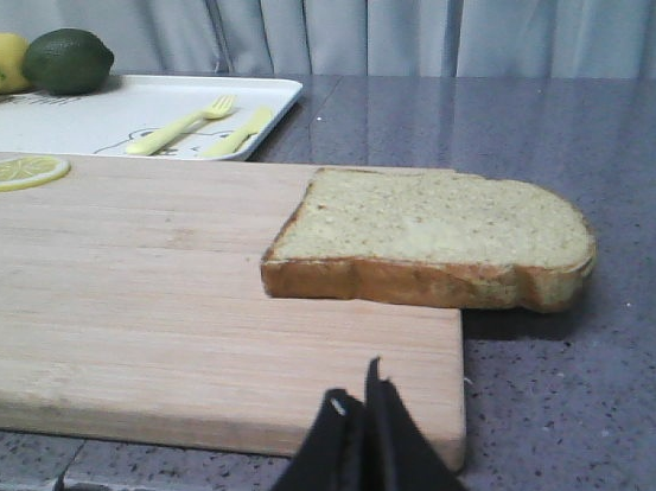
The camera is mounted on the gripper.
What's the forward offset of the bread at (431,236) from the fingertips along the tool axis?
156 mm
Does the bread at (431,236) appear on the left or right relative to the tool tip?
right
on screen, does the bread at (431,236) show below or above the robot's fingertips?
above
